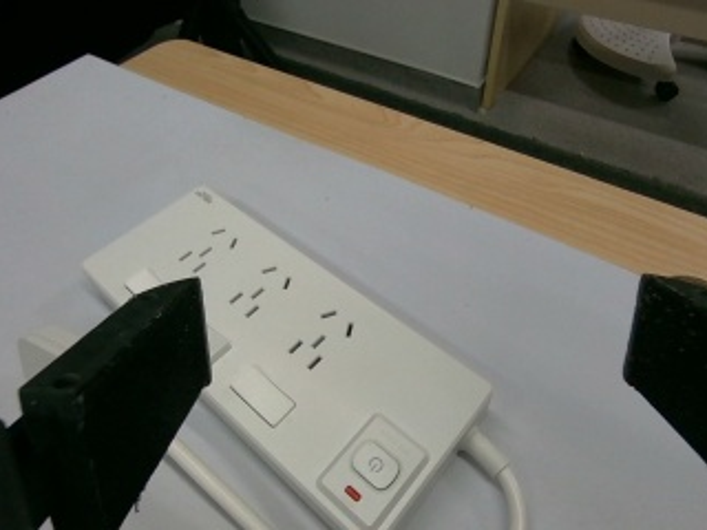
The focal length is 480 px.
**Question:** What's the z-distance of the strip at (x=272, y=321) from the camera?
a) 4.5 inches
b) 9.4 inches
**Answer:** b) 9.4 inches

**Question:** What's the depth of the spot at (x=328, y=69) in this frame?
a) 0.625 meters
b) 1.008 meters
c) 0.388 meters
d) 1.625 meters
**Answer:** d) 1.625 meters

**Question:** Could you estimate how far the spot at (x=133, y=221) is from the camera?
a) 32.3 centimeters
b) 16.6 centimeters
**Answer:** a) 32.3 centimeters

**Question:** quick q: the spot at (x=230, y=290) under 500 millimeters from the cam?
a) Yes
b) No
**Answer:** a) Yes

